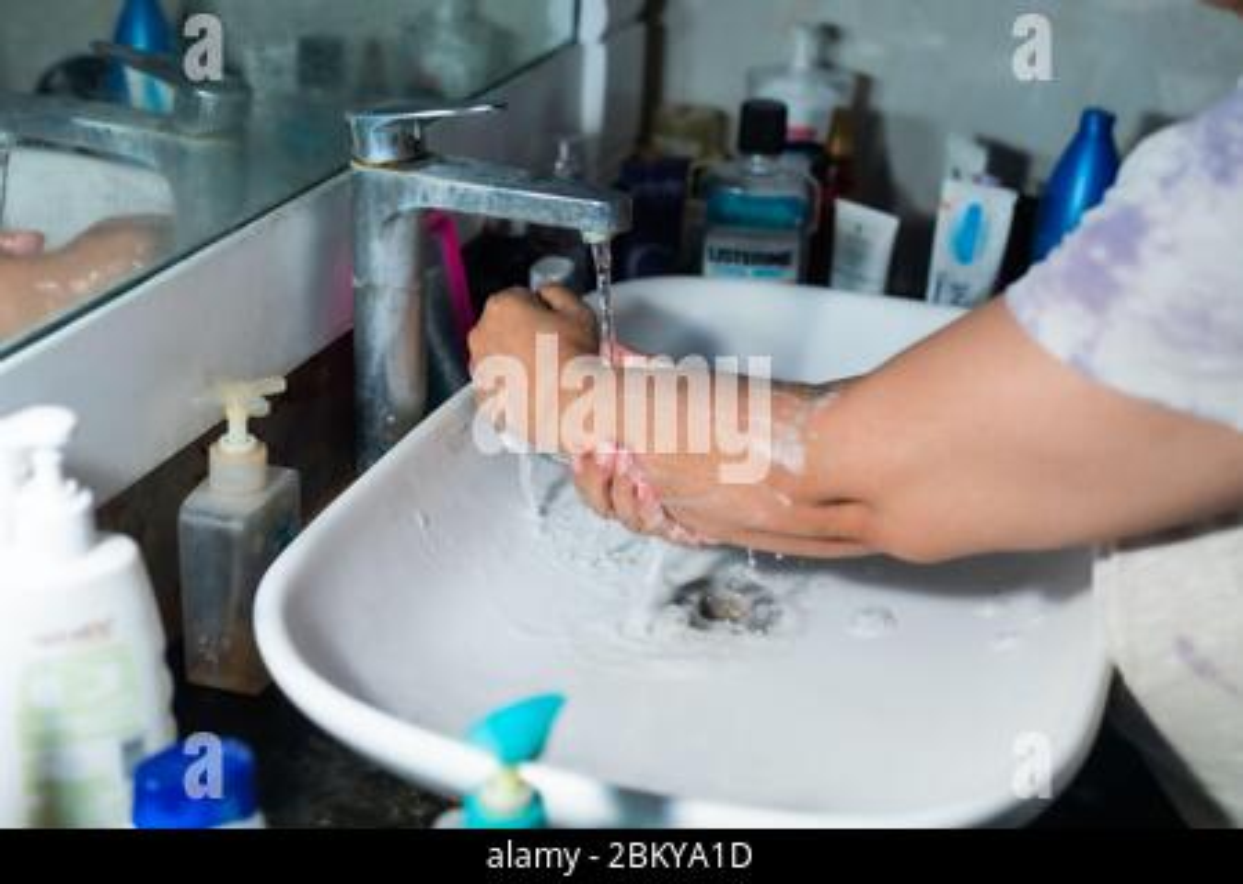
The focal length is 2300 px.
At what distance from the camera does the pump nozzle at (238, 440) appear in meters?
1.29
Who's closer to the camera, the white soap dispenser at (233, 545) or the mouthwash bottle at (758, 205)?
white soap dispenser
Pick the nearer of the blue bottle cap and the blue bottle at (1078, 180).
blue bottle cap
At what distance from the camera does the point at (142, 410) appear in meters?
1.29
